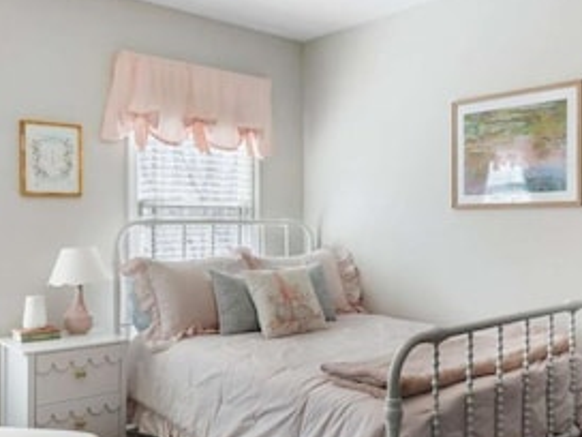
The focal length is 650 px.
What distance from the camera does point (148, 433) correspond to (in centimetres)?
331

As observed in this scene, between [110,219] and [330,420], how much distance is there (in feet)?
6.89

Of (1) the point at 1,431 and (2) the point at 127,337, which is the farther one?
(2) the point at 127,337

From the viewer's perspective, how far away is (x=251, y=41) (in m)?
4.48

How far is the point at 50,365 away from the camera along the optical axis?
10.4 feet

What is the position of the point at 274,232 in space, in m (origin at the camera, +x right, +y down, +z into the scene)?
(-0.10, 0.10, 4.56)

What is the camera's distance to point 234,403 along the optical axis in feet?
8.78

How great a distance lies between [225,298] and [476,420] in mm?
1479

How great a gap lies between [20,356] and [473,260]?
235 centimetres

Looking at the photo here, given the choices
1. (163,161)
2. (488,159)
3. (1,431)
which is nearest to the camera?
(1,431)

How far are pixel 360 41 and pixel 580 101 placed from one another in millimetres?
1641

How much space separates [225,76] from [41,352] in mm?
2008

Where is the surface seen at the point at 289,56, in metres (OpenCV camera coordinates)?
(0.01, -1.14, 4.69)

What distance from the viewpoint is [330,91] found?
4.51 m

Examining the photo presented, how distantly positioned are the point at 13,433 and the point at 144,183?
1.87 meters

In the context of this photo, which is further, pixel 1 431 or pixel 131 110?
pixel 131 110

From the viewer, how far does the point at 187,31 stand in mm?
4163

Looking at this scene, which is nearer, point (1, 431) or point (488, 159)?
point (1, 431)

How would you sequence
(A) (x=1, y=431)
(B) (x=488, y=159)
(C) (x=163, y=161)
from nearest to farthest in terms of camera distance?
(A) (x=1, y=431) → (B) (x=488, y=159) → (C) (x=163, y=161)

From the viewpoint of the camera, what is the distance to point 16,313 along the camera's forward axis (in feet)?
11.4

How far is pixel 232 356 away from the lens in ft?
9.44

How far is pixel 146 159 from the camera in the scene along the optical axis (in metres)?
4.02

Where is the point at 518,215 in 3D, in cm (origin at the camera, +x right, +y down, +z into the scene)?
(120, -2, 334)
